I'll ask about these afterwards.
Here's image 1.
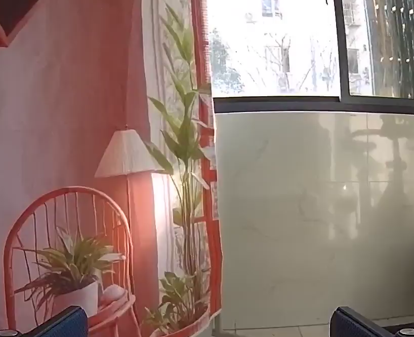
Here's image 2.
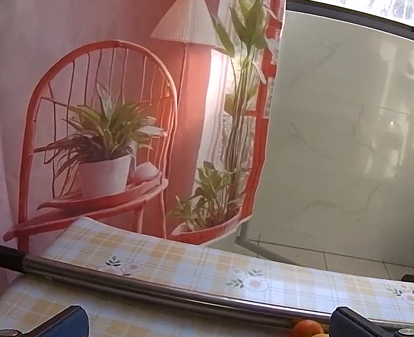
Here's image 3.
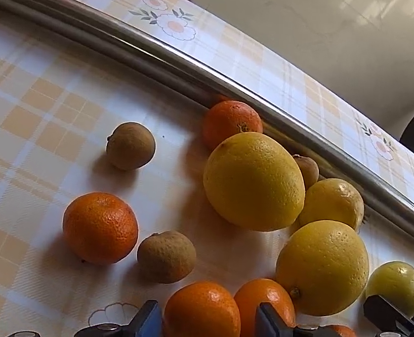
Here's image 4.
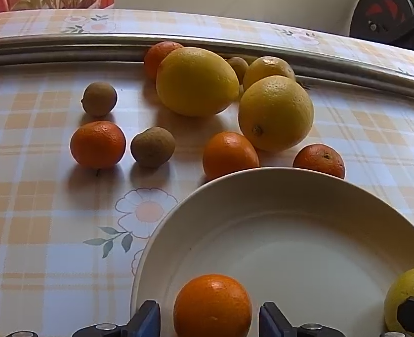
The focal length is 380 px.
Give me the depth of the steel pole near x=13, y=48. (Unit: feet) 1.0
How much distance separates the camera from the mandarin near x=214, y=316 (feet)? 0.5
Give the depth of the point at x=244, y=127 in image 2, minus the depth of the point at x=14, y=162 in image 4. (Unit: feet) 3.2
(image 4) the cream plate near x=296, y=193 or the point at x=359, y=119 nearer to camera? cream plate near x=296, y=193
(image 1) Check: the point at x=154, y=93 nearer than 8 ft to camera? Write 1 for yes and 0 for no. 1
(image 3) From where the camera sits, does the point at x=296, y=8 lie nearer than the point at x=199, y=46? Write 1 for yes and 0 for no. 0
